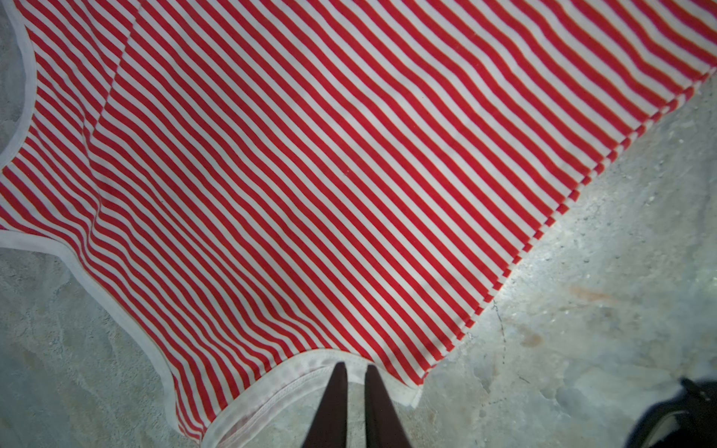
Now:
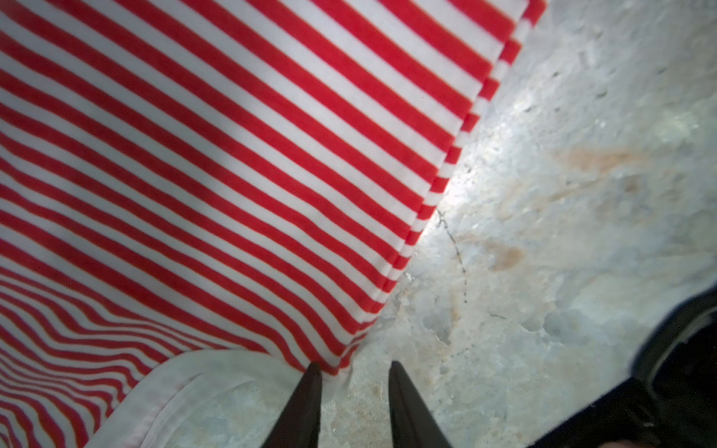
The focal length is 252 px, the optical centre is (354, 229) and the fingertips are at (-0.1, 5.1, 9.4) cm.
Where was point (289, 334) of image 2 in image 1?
[391, 353]
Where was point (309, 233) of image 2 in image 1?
[419, 293]
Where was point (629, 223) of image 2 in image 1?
[609, 336]
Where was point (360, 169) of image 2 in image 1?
[455, 267]
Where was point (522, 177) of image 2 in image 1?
[543, 293]
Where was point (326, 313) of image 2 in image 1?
[419, 344]
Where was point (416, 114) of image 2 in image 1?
[490, 248]
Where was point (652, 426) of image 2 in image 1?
out of view
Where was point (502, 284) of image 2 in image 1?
[528, 357]
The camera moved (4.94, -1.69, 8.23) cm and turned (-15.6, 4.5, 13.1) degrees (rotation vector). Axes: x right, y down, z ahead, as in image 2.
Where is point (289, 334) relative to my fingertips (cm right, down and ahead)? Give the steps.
Match in image 1: (391, 353)
Lens distortion: small
With the camera's turn undone = (391, 353) rotated by (15.6, -4.5, -13.1) degrees = (386, 268)
Shift in x = 386 - 289 = 97 px
Pixels from centre = 386 - 354 = 32 px
Depth = (focal length × move right - pixels from centre × move ahead) / shift = (252 × 4.94 - 32 × 8.23) / 97 = (1244.88 - 263.36) / 97 = 981.52 / 97 = 10.1 cm
Right of the camera ≈ -2.6 cm
Down from the camera ≈ 3.9 cm
From the fingertips = (right, down, depth) - fingertips = (-2.6, 3.9, 10.1) - (-0.1, 5.1, 9.4) = (-2.5, -1.2, 0.7) cm
If I closed now, would that point be between the fingertips? maybe
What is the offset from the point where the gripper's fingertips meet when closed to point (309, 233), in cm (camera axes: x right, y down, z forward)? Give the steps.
Match in image 1: (419, 293)
Lens distortion: small
With the camera's turn undone = (419, 293) rotated by (15.6, -4.5, -13.1) degrees = (402, 210)
Shift in x = 402 - 309 = 93 px
Pixels from centre = 402 - 354 = 48 px
Depth = (focal length × move right - pixels from centre × move ahead) / shift = (252 × 4.94 - 48 × 8.23) / 93 = (1244.88 - 395.04) / 93 = 849.84 / 93 = 9.1 cm
Right of the camera = (x - centre x) × depth / focal length = (309 - 354) × 9.1 / 252 = -1.6 cm
Down from the camera = (y - centre y) × depth / focal length = (233 - 229) × 9.1 / 252 = 0.1 cm
From the fingertips = (right, down, depth) - fingertips = (-1.6, 0.1, 9.1) - (-0.1, 5.1, 9.4) = (-1.5, -5.0, -0.3) cm
If I closed now, would that point be between the fingertips? no
